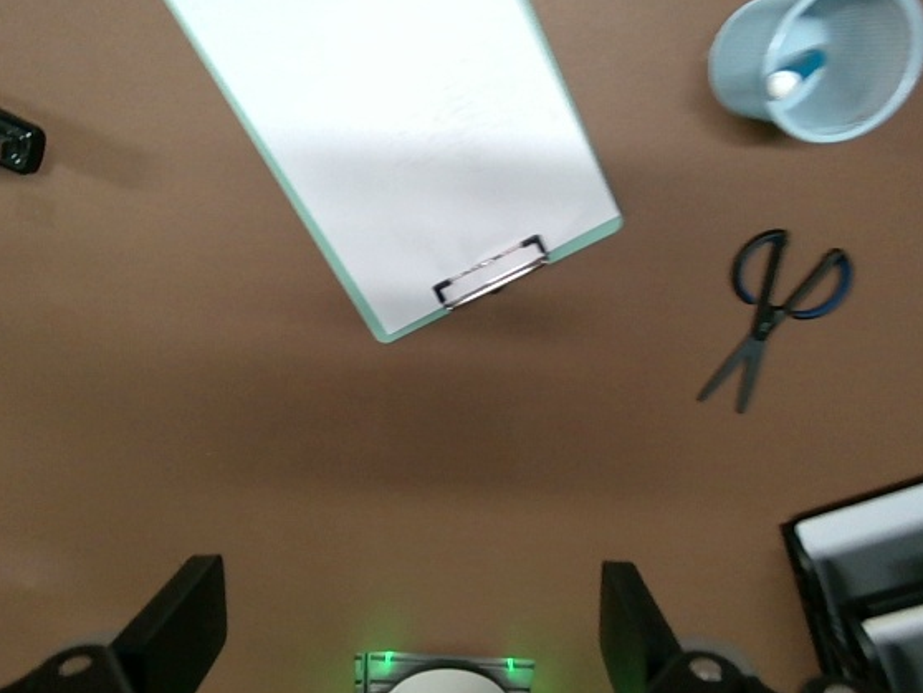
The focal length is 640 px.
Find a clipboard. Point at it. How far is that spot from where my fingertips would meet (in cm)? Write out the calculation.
Where the fingertips would meet: pixel (418, 576), depth ≈ 16.4 cm
Clipboard: pixel (392, 128), depth ≈ 47.4 cm
Ahead = object depth − fingertip depth = 47.4 − 16.4 = 31.0 cm
Right of the fingertips ≈ -3.9 cm
Down from the fingertips ≈ -22.0 cm
Straight-line distance = √(ahead² + right² + down²) = √(31.0² + (-3.9)² + (-22.0)²) = 38.2 cm
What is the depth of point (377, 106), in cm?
46.9
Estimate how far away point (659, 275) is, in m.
0.521
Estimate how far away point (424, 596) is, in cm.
65.7
